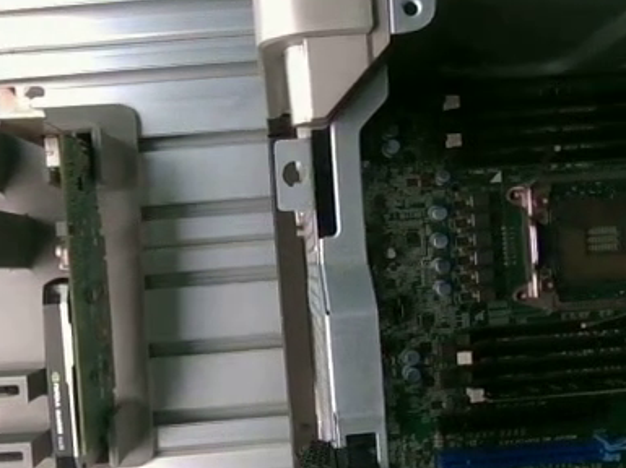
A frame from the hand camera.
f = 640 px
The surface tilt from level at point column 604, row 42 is 89°.
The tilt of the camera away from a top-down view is 3°.
